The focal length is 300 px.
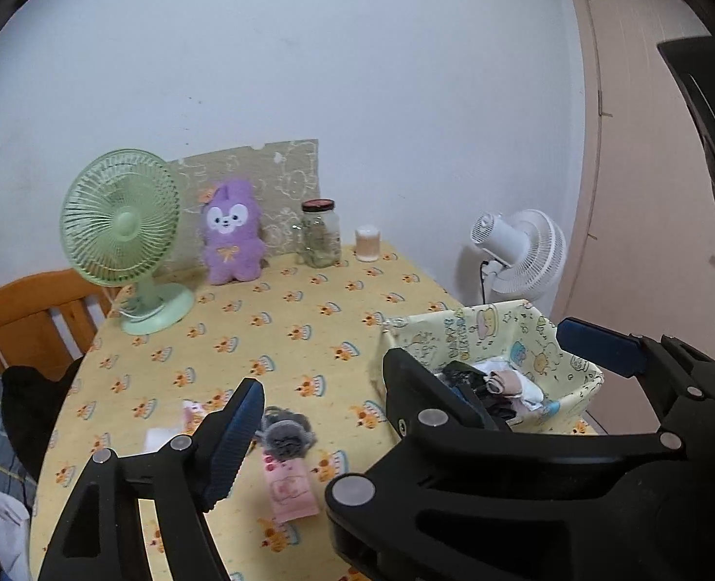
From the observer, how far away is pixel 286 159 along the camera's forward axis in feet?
2.08

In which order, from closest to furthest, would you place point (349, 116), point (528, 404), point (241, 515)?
1. point (241, 515)
2. point (528, 404)
3. point (349, 116)

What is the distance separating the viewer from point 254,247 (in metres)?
0.60

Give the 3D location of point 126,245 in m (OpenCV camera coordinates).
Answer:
(-0.342, -0.072, 0.344)

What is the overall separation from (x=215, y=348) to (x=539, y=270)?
75.0 centimetres

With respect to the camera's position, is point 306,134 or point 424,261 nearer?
point 306,134

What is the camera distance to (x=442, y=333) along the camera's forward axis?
319 mm

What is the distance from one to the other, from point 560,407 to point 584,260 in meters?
1.12

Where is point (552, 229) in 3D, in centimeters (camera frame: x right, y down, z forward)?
(52.3, -16.8, 67.0)

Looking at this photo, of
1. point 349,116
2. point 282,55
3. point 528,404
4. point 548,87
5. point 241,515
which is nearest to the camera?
point 241,515

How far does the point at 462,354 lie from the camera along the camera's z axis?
1.113 ft

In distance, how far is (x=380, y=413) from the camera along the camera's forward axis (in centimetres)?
31.8

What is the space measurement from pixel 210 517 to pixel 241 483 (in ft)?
0.17

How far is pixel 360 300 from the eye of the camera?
0.53 meters

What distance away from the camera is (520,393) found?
10.52 inches

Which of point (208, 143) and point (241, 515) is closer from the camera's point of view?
point (241, 515)

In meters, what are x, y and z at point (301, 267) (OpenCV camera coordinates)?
(-0.125, -0.051, 0.662)

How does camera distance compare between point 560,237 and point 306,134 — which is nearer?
point 306,134

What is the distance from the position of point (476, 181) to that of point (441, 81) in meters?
0.33

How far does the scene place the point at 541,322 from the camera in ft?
0.99

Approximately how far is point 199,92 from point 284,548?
778 millimetres

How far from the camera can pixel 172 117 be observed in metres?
0.49

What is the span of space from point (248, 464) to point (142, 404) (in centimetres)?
18.9
